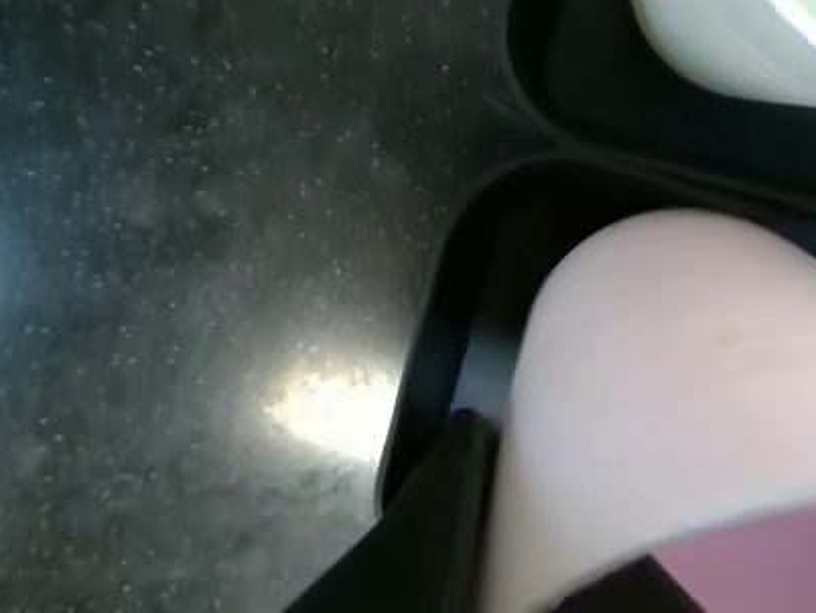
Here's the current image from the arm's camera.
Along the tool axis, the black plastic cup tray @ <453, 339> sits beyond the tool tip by 5.6 cm.
